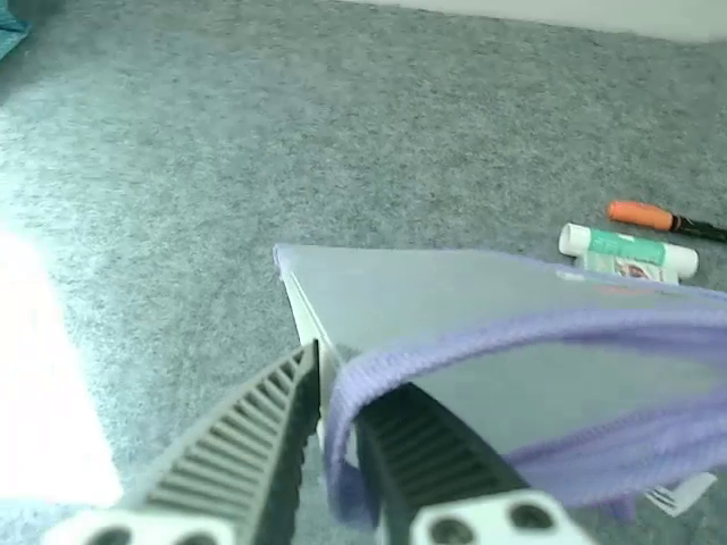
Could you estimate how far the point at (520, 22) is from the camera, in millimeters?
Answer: Depth: 468 millimeters.
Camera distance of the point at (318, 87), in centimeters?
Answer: 40.3 centimeters.
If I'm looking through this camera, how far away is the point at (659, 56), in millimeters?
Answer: Somewhere near 460 millimeters.
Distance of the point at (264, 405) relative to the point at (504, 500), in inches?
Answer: roughly 1.9 inches
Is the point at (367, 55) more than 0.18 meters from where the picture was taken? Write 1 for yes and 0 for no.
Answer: 1
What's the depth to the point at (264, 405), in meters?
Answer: 0.102 meters.
